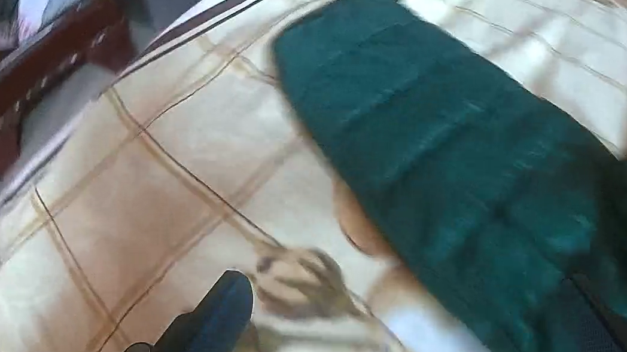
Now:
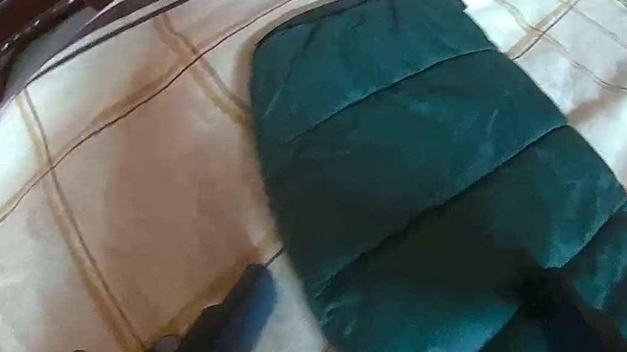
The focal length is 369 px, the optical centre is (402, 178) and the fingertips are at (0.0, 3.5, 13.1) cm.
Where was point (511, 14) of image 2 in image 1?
[441, 0]
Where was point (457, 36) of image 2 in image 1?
[395, 17]
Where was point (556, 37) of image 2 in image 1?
[476, 10]
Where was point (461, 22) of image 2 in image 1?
[396, 8]
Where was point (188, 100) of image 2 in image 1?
[234, 81]
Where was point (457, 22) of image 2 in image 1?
[393, 8]
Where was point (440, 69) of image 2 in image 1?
[383, 34]
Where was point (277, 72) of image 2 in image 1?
[290, 51]
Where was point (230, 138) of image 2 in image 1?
[266, 93]
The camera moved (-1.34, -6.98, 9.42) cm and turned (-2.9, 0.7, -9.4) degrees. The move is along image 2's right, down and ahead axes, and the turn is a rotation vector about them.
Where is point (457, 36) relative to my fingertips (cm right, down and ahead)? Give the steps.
Match in image 1: (395, 17)
Lens distortion: too large to triangulate
Depth ≈ 15.7 cm
Right of the camera ≈ 2.5 cm
Down from the camera ≈ -6.4 cm
From the fingertips = (right, down, depth) - fingertips = (2.5, -6.4, 15.7) - (0.0, 3.5, 13.1) = (2.5, -9.9, 2.6) cm
Would the fingertips close on that exact spot? no
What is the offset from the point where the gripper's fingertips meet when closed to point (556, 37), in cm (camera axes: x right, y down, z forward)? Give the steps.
Match in image 1: (476, 10)
Lens distortion: too large to triangulate
Depth ≈ 24.2 cm
Right of the camera ≈ 11.4 cm
Down from the camera ≈ -10.5 cm
From the fingertips = (right, down, depth) - fingertips = (11.4, -10.5, 24.2) - (0.0, 3.5, 13.1) = (11.4, -14.0, 11.1) cm
Would the fingertips close on that exact spot? no
